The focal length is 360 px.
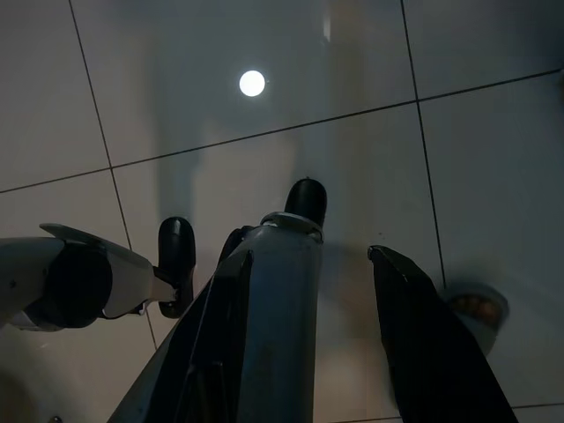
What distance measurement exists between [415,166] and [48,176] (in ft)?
2.25

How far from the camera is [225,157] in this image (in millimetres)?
629

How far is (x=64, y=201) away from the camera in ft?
2.28

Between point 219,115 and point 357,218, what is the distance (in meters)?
0.30

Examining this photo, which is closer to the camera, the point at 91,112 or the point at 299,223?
the point at 299,223

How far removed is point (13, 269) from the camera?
0.945 feet

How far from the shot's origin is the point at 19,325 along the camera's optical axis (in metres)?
0.33

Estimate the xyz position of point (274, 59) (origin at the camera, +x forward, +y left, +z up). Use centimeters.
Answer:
(59.6, 1.2, 24.4)

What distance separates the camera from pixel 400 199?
23.33 inches

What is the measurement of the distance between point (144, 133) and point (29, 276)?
39.6 cm

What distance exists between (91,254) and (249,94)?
37.1cm

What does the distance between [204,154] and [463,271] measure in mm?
487

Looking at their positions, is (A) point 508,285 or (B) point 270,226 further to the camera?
(A) point 508,285

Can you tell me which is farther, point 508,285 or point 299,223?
point 508,285

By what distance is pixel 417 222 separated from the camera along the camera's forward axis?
0.59m

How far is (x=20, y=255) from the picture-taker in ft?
0.98

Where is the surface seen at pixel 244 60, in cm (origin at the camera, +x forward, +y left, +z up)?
(60.3, 6.3, 24.6)

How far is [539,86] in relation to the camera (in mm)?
548

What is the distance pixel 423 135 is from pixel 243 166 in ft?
1.00

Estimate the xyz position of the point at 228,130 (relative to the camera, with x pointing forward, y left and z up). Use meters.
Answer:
(0.621, 0.093, 0.130)

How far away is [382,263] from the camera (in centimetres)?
10.5
